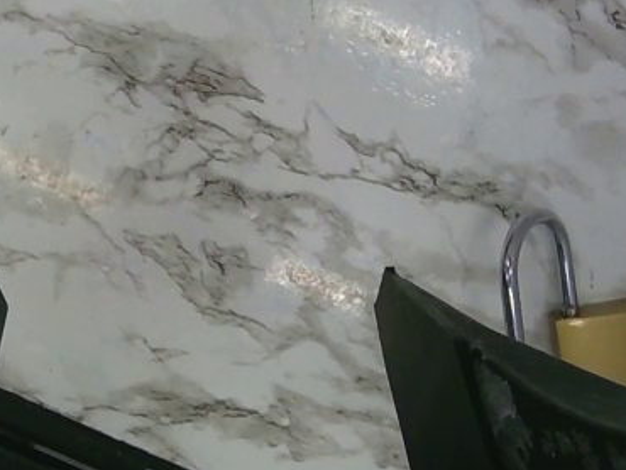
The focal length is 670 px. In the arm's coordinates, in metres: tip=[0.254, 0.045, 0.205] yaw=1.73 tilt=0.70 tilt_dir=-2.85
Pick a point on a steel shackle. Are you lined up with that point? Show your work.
Steel shackle: pixel (535, 273)
Spot straight below the gripper: (241, 175)
Error right in the image ≈ 0.148 m
Error up in the image ≈ -0.049 m
Image right, in the arm's axes = (cos(yaw), sin(yaw)) = (cos(1.73), sin(1.73)) = (-0.159, 0.987)
Image up, in the arm's axes = (-sin(yaw), cos(yaw)) = (-0.987, -0.159)
Move = error right * image right + error up * image up = 0.148 * (-0.159, 0.987) + (-0.049) * (-0.987, -0.159) = (0.025, 0.154) m
Goal = tip + move = (0.254, 0.045) + (0.025, 0.154) = (0.279, 0.199) m
Distance to move = sqrt(0.025^2 + 0.154^2) = 0.156 m
Lined up (within 0.02 m)? 0.156 >= 0.02, so no
